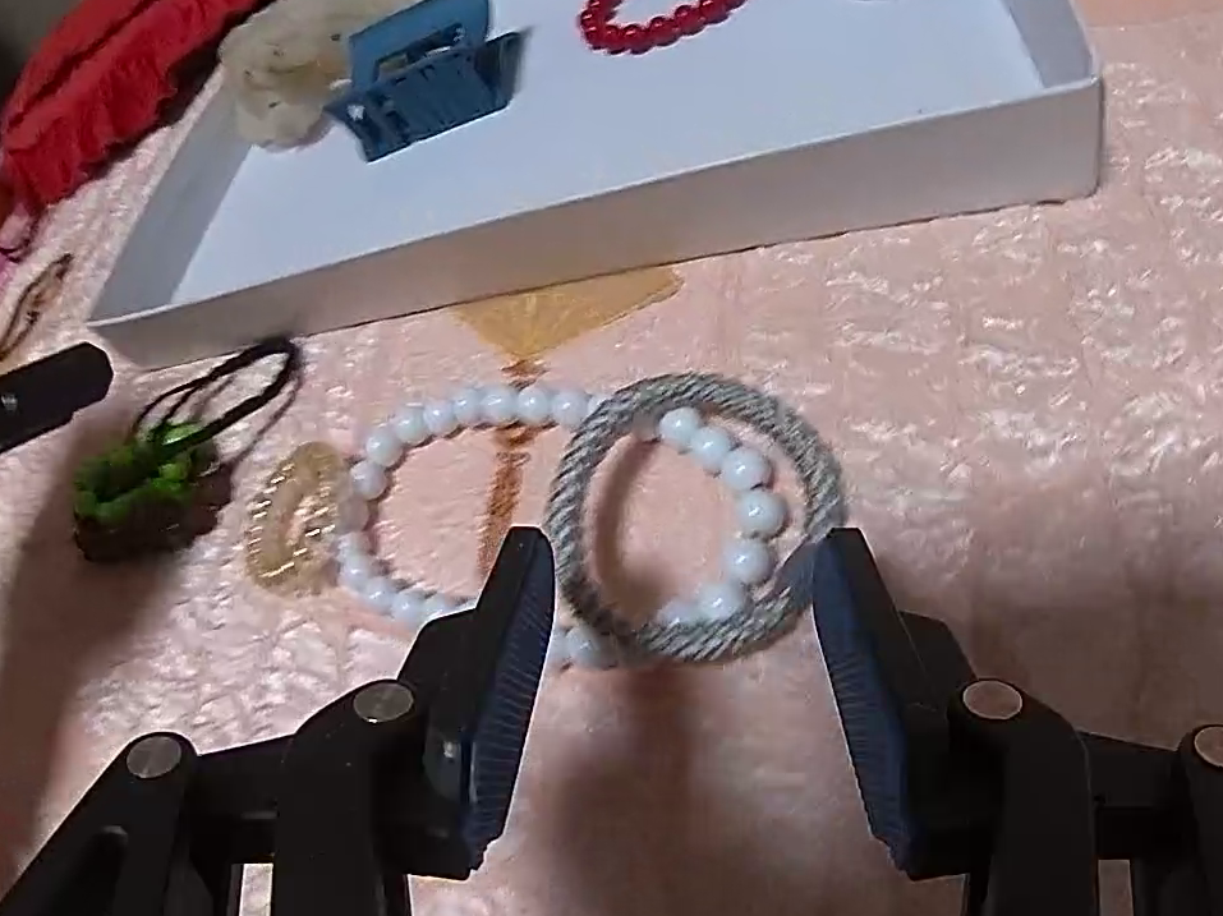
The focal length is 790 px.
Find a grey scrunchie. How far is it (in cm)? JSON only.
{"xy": [644, 640], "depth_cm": 14.1}
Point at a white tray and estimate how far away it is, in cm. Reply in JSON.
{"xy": [822, 110], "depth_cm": 20.9}
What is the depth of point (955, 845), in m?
0.06
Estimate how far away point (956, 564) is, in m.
0.13
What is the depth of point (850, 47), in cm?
22.1
